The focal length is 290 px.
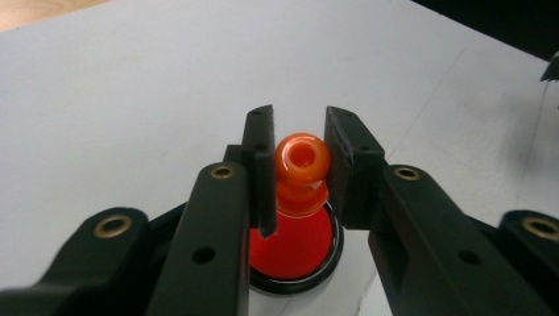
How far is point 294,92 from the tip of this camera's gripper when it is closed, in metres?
0.142

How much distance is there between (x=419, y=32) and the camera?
340mm

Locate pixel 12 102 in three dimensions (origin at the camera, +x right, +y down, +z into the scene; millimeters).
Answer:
(-178, -37, 189)

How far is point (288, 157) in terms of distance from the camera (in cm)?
9.9

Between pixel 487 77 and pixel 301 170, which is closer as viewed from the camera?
pixel 301 170

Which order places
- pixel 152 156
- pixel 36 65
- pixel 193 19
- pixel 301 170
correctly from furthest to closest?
pixel 193 19 > pixel 36 65 > pixel 152 156 > pixel 301 170

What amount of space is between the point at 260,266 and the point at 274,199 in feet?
0.235

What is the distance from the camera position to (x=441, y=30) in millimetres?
352

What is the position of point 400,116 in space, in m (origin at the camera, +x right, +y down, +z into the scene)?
(0.103, -0.036, 0.244)

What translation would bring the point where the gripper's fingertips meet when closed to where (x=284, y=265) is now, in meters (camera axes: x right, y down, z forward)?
(-0.002, 0.059, 0.036)

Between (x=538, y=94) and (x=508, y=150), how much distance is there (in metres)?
0.118

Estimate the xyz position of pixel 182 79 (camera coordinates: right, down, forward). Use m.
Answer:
(-0.077, -0.063, 0.227)

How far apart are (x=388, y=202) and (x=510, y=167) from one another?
0.225m

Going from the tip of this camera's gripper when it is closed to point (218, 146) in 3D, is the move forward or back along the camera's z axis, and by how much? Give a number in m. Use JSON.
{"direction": "forward", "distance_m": 0.087}

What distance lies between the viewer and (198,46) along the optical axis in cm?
25.5

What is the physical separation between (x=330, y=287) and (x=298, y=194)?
78 mm

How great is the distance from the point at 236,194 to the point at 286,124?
0.155 m

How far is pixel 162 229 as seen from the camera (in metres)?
0.070

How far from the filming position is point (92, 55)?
22.7cm

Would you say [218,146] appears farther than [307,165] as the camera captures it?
Yes

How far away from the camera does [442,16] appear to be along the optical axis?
14.71 inches

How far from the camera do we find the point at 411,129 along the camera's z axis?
0.777 ft

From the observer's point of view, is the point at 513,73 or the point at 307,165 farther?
the point at 513,73

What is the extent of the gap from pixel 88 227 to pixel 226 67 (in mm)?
208

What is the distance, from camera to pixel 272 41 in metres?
0.279

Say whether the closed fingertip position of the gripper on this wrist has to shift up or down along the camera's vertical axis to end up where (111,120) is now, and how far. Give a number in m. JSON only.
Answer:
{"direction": "up", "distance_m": 0.021}

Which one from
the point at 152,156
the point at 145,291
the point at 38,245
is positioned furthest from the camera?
the point at 152,156
